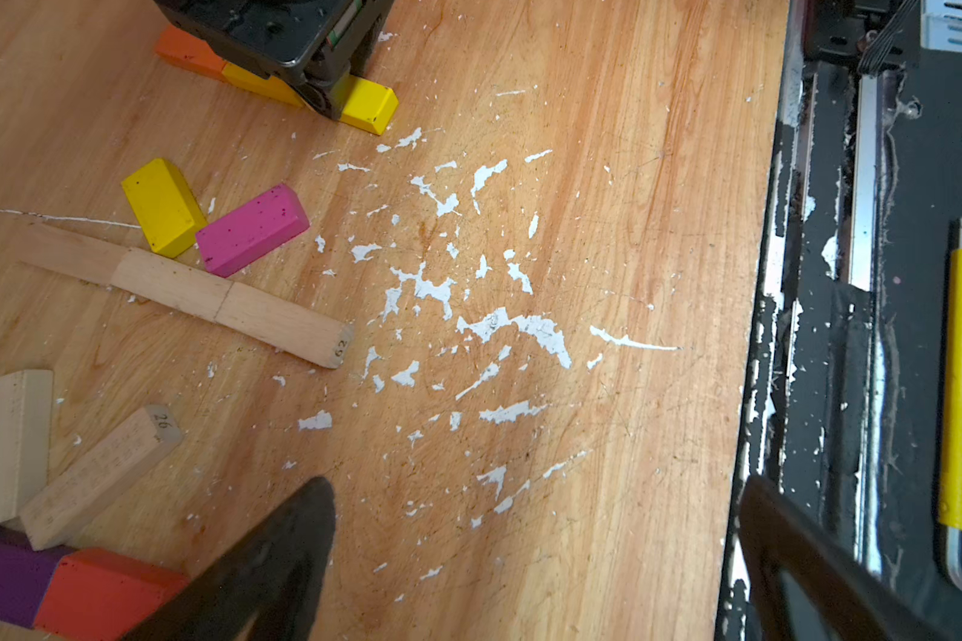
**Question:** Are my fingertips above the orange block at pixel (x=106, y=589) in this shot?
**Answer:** Yes.

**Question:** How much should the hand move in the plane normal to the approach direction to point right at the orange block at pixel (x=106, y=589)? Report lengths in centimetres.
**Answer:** Go 21.3 cm to the left and 13.7 cm down.

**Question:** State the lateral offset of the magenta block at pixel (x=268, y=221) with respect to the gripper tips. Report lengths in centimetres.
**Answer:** 16.6 cm to the left.

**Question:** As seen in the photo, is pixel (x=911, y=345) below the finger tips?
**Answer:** No.

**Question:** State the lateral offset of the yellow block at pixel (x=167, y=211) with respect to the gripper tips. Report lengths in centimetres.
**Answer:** 23.6 cm to the left.

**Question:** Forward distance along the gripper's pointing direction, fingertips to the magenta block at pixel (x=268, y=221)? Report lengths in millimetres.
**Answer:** 175 mm forward.

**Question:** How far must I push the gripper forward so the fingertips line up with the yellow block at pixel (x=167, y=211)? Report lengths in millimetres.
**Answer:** 184 mm from the fingertips.

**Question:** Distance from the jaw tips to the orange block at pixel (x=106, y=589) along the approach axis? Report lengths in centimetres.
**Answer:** About 5.0 cm along the axis.

